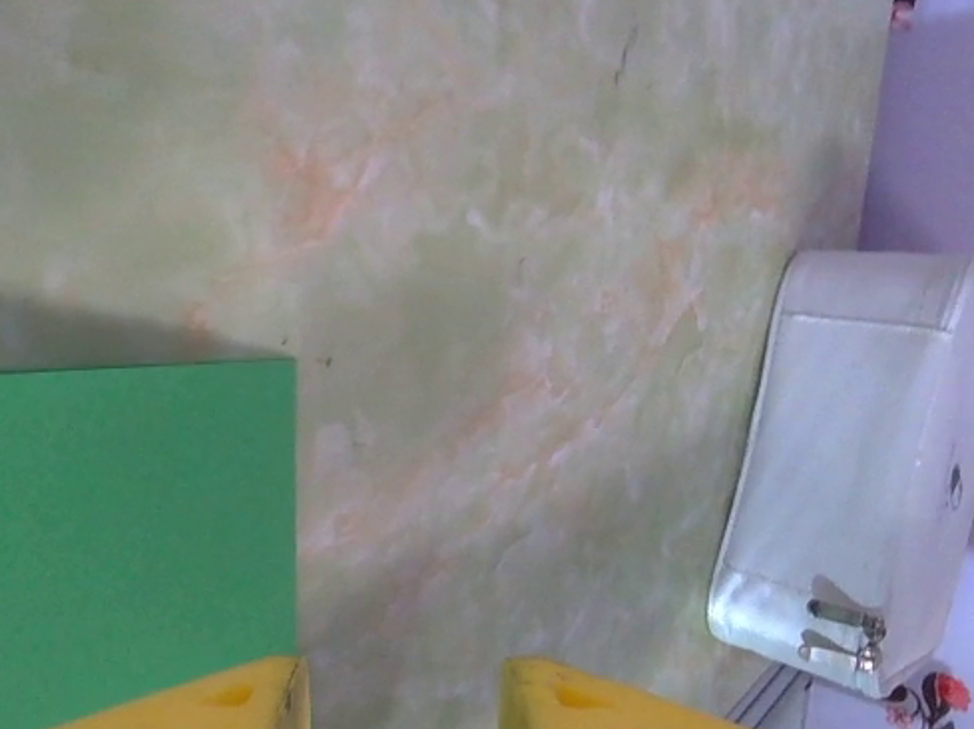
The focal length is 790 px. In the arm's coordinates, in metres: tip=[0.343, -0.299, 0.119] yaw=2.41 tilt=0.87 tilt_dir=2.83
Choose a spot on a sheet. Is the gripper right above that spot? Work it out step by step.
Sheet: pixel (96, 560)
Where the gripper would land: (83, 492)
Gap right in the picture ≈ 0.001 m
Gap up in the picture ≈ -0.015 m
Picture right, in the arm's axes = (cos(yaw), sin(yaw)) = (cos(2.41), sin(2.41)) = (-0.744, 0.668)
Picture up, in the arm's axes = (-sin(yaw), cos(yaw)) = (-0.668, -0.744)
Move = gap right * picture right + gap up * picture up = 0.001 * (-0.744, 0.668) + (-0.015) * (-0.668, -0.744) = (0.009, 0.012) m
Goal = tip + move = (0.343, -0.299) + (0.009, 0.012) = (0.352, -0.287) m
Distance to move = sqrt(0.009^2 + 0.012^2) = 0.015 m
Lined up (within 0.02 m)? 0.015 < 0.02, so yes
